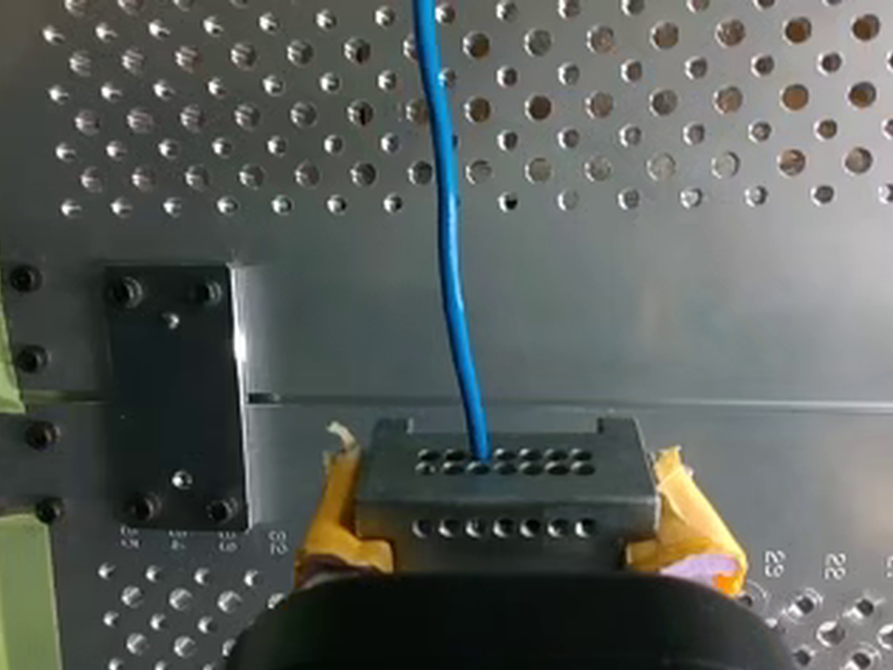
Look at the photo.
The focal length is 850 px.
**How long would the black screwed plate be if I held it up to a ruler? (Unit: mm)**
about 96 mm

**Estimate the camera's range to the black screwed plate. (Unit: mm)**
about 312 mm

